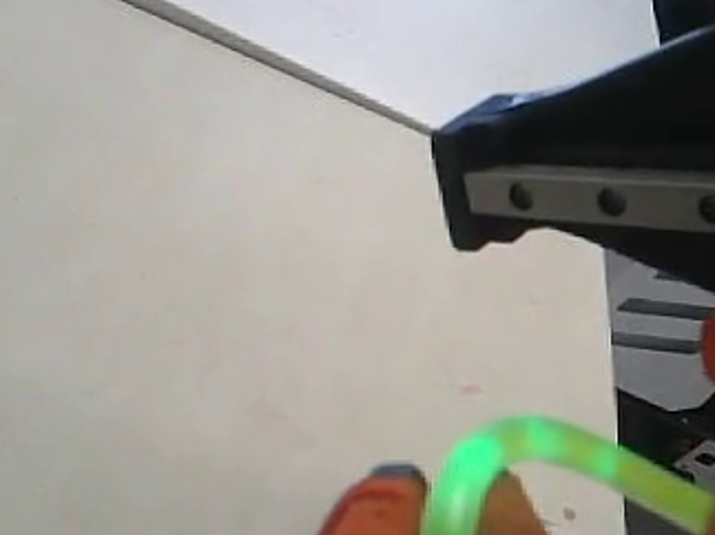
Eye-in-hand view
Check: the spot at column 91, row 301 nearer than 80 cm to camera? yes
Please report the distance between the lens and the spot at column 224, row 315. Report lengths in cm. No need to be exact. 47
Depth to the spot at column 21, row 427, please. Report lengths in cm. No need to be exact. 40
